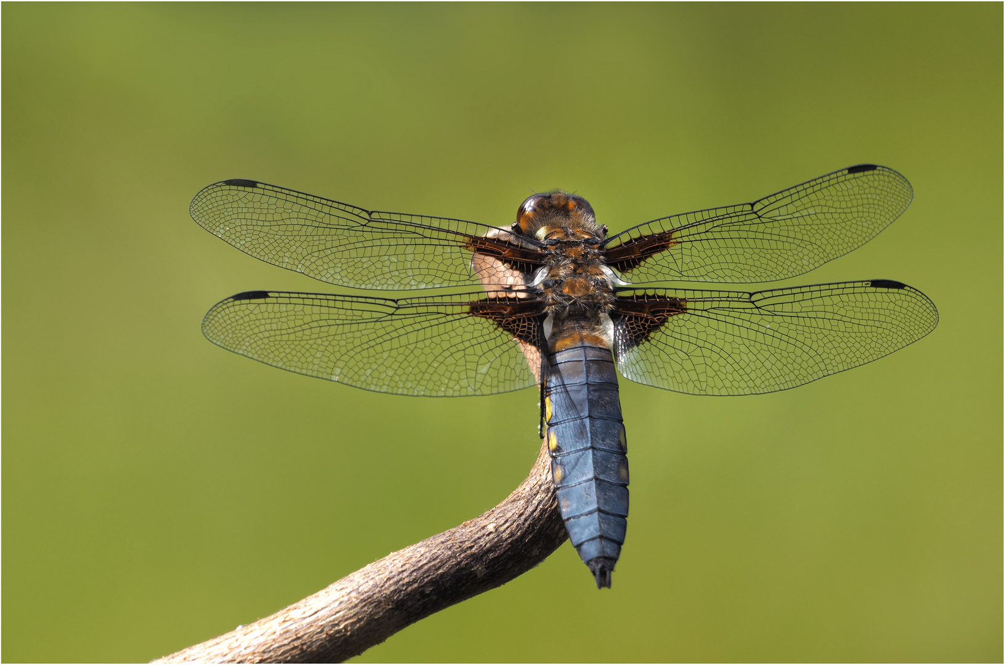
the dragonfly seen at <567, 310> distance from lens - 3in
